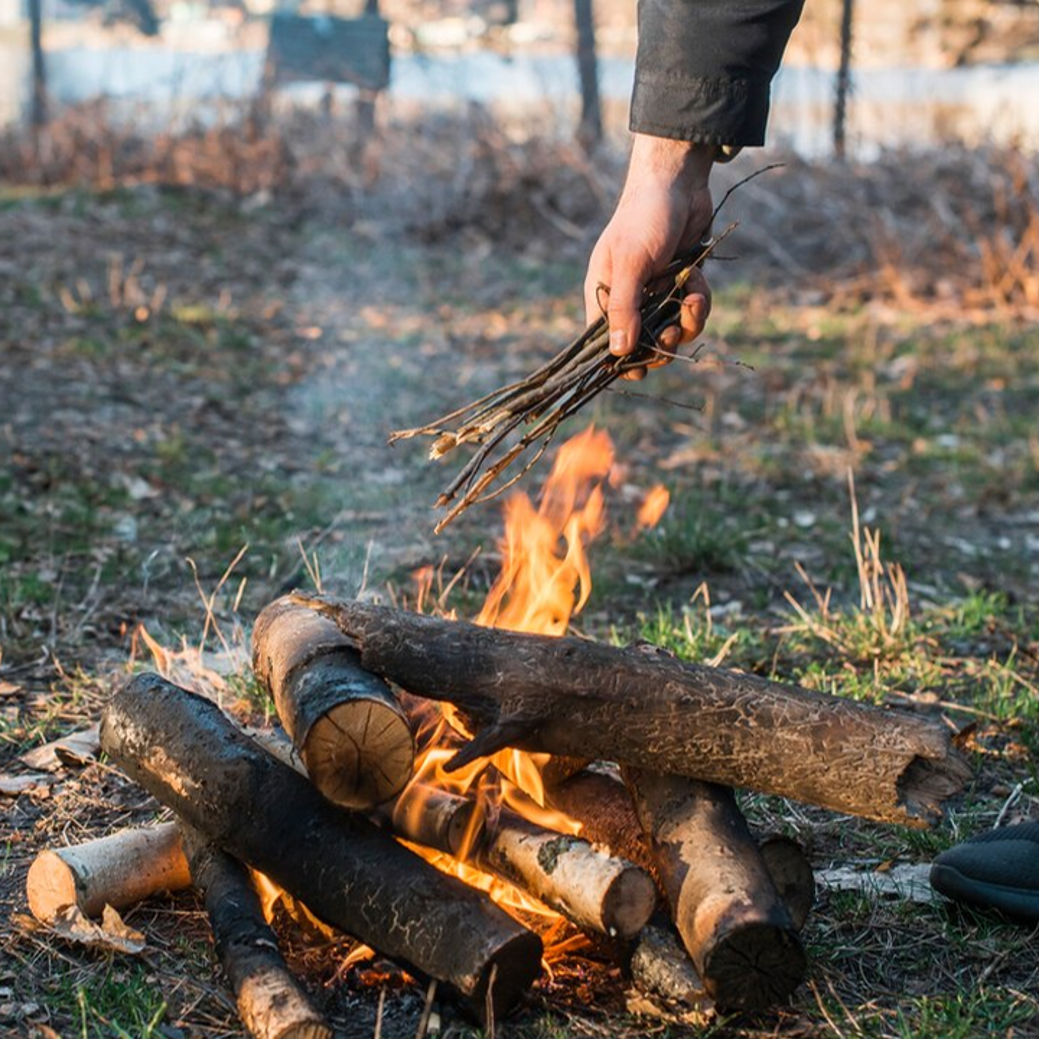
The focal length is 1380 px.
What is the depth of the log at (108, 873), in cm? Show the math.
Opposite edges: (26, 894), (186, 854)
Physical size ≈ 31.8 cm
Apparent size = √((186 - 26)² + (894 - 854)²) = 165 px
Distance = focal length × physical size / apparent size = 1380 × 31.8 / 165 = 266.0 cm
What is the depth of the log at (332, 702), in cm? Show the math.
Opposite edges: (280, 597), (385, 802)
Physical size ≈ 41.3 cm
Apparent size = √((385 - 280)² + (802 - 597)²) = 230 px
Distance = focal length × physical size / apparent size = 1380 × 41.3 / 230 = 247.8 cm
